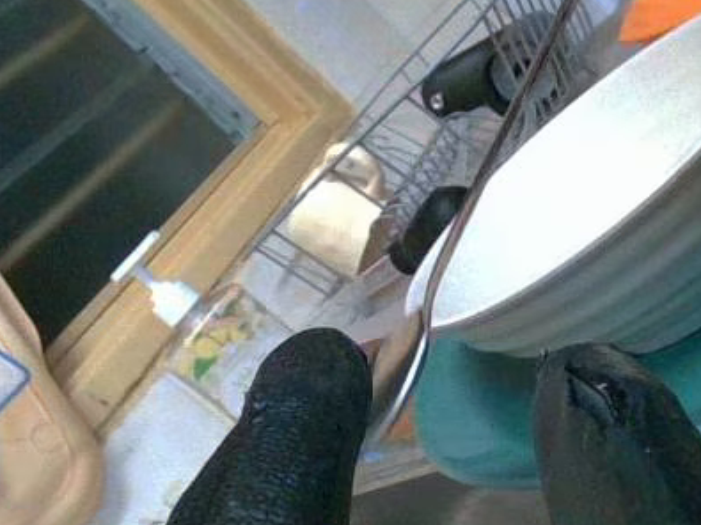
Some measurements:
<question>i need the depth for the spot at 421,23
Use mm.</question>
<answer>Around 924mm</answer>
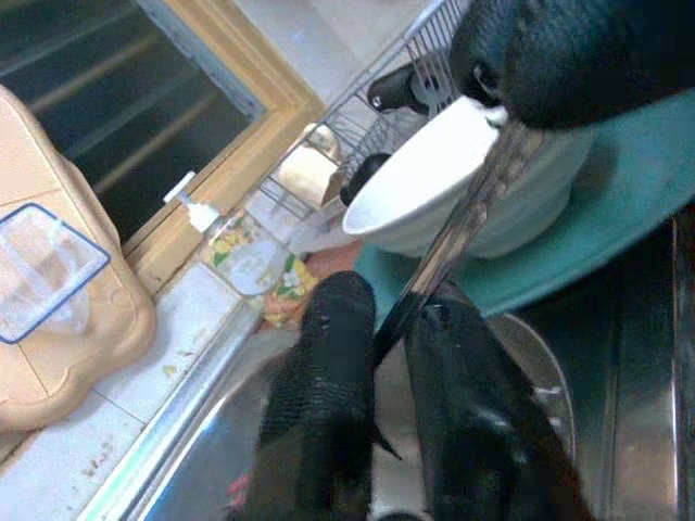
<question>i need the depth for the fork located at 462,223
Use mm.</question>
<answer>Around 80mm</answer>
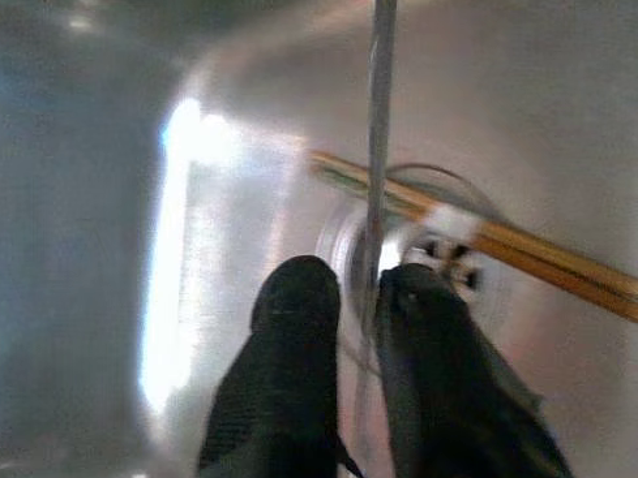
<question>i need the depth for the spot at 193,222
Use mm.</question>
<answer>Around 359mm</answer>
